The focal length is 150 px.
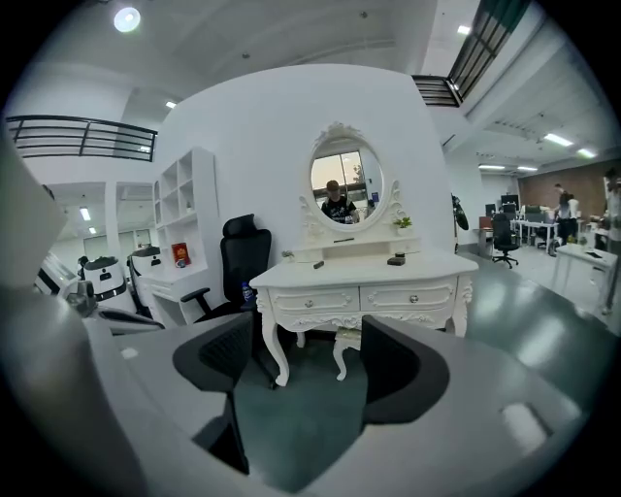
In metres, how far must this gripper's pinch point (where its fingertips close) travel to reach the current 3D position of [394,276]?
0.496

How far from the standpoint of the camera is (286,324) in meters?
0.631

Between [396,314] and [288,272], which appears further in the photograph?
[288,272]

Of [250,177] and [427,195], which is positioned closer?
[427,195]

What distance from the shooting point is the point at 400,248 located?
0.709 metres

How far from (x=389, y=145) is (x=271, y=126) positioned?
924 mm

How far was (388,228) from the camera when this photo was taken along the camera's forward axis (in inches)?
32.21

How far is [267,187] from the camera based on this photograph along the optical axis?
43.31 inches

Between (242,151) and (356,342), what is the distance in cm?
165.6

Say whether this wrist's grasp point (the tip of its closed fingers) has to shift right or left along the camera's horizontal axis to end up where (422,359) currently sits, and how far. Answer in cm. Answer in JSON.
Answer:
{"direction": "right", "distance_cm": 4.9}

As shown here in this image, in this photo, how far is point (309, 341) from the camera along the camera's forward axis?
1.193 metres

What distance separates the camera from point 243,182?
1.175 m

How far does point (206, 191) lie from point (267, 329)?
1.317 meters

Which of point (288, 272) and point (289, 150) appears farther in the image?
point (289, 150)

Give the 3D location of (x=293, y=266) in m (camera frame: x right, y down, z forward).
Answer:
(-0.084, 0.121, 0.829)

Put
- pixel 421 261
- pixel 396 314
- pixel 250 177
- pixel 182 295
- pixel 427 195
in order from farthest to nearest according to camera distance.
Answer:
1. pixel 250 177
2. pixel 182 295
3. pixel 427 195
4. pixel 421 261
5. pixel 396 314

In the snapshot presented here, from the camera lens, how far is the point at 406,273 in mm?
480

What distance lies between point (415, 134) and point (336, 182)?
626mm

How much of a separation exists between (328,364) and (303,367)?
19.3 centimetres

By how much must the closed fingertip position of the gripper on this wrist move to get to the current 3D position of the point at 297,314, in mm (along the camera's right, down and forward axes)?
(-40, 248, 498)

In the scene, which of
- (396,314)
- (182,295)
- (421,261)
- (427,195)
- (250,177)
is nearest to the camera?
(396,314)

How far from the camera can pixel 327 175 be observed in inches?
36.03

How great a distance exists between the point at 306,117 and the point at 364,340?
50.80 inches

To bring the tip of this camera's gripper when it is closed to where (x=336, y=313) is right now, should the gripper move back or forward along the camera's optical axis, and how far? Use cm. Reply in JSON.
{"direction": "forward", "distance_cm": 46.7}

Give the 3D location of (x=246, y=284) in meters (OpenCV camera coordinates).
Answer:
(-0.459, 0.298, 1.033)

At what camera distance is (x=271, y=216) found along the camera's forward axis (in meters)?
1.129

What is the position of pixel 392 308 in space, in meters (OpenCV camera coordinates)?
(0.325, 0.243, 0.495)
